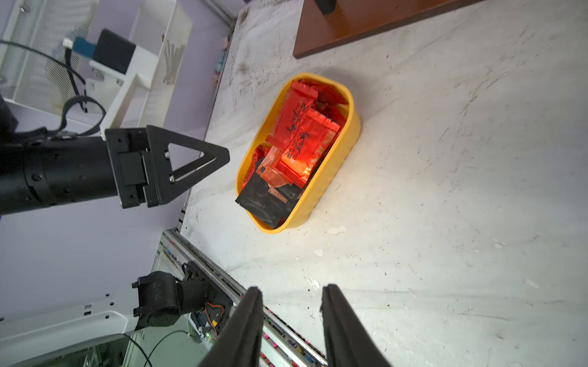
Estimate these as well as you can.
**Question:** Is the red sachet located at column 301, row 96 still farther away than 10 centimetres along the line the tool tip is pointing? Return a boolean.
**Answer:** True

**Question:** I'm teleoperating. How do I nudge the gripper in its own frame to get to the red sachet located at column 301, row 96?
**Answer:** 1.5 centimetres right, 5.1 centimetres up, 29.3 centimetres forward

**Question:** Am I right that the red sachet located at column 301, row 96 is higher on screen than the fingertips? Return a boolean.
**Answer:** True

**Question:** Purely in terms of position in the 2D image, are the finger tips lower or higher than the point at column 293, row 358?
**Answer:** Higher

